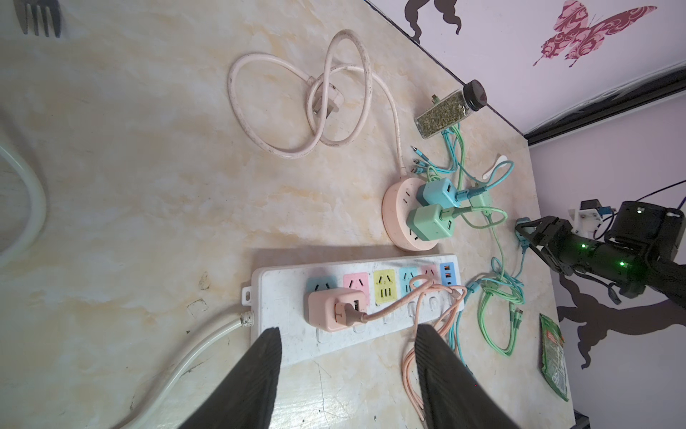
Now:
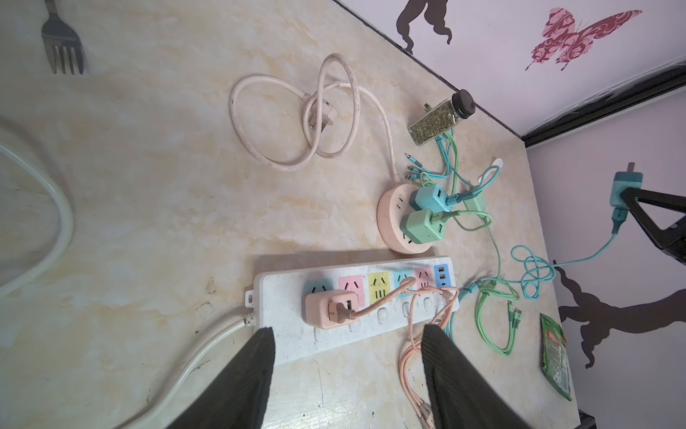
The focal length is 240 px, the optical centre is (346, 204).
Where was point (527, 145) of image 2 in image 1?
[530, 143]
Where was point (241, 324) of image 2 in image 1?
[238, 324]
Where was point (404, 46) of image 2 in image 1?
[412, 34]
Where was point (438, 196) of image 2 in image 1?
[448, 191]
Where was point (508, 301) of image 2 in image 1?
[510, 301]
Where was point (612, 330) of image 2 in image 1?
[609, 332]
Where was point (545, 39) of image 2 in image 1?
[556, 33]
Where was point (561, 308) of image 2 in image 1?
[559, 308]
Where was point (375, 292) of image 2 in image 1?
[381, 290]
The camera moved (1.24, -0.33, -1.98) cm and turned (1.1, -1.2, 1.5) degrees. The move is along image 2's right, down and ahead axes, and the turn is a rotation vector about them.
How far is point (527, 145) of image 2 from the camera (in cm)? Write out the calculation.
In image 1: (530, 143)
Lens distortion: small
Corrected for the turn = (530, 143) rotated by (-1.1, 1.2, -1.5) degrees = (536, 142)
Parallax in x = 536 - 527 = 9 px, too small to triangulate
Depth: about 81.9 cm
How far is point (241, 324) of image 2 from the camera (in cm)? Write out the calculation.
In image 1: (238, 324)
Lens distortion: small, but non-square pixels can throw off triangulation
Depth: about 22.1 cm
